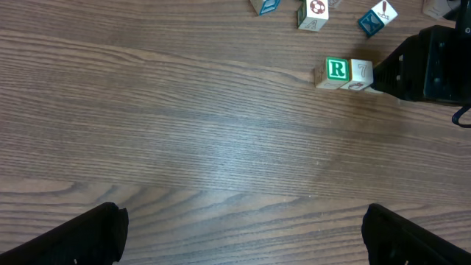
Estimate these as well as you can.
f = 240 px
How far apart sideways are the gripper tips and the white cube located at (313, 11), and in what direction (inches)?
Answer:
right 3.9
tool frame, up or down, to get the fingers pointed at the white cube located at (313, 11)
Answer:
up
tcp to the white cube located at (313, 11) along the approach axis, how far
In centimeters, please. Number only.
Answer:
27.3
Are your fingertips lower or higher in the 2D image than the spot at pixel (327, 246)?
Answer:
higher
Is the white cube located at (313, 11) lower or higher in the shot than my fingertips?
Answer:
higher
